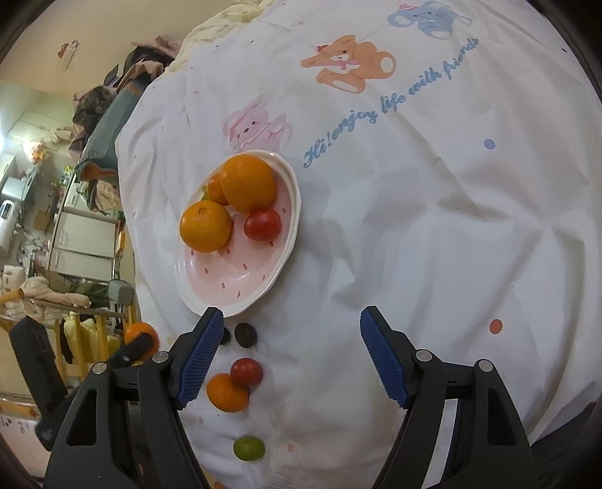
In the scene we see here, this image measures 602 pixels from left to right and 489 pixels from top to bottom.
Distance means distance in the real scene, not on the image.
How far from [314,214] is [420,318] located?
123 millimetres

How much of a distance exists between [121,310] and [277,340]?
6.845ft

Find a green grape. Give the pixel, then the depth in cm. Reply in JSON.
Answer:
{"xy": [248, 447], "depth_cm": 16.3}

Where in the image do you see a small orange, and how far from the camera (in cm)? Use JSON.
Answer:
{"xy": [227, 393], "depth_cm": 18.9}

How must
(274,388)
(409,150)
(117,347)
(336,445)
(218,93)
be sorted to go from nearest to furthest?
1. (336,445)
2. (409,150)
3. (274,388)
4. (218,93)
5. (117,347)

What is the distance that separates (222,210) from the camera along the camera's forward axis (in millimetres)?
253

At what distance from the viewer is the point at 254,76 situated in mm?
312

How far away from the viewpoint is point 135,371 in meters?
0.067

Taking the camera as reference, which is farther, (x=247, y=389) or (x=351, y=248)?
(x=247, y=389)

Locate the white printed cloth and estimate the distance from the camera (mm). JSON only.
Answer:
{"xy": [432, 233], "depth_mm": 147}

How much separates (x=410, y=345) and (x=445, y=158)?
0.148 metres

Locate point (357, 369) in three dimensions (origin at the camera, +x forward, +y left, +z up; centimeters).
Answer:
(14.5, -4.6, -8.4)

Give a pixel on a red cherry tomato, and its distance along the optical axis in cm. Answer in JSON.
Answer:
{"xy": [246, 371], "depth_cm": 19.5}

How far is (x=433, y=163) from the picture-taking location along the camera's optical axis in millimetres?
152

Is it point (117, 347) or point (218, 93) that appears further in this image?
point (117, 347)

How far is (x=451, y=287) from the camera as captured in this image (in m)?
0.129

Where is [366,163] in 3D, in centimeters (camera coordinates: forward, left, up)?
(17.6, -6.1, 7.2)

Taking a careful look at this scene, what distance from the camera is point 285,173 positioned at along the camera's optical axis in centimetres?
22.2

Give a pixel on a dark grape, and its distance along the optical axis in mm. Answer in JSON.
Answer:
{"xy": [246, 335], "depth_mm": 212}

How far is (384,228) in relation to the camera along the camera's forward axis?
6.43 inches

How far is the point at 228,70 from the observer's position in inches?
14.48

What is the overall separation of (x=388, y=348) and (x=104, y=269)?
268.7 cm
